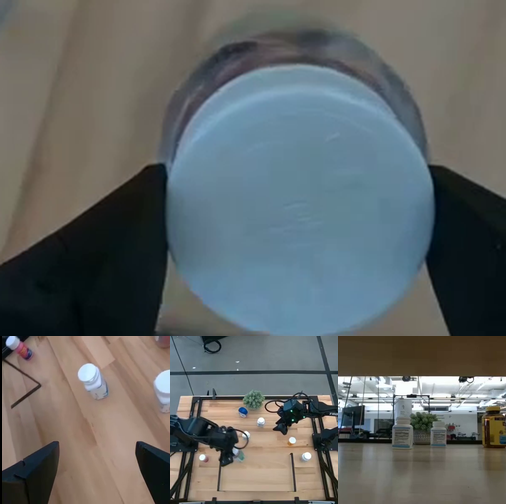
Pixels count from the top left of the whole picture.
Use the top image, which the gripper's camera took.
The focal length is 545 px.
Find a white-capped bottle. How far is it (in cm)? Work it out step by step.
Position in the image: (297, 198)
Edge pixels: (170, 185), (425, 164)
Apparent size = √((425 - 170)² + (185 - 164)²) = 256 px
Real size ≈ 4.4 cm
Depth = focal length · real size / apparent size = 545 · 4.4 / 256 = 9.4 cm
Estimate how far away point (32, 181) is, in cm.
39.9
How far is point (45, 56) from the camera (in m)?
0.402
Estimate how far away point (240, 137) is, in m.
0.091
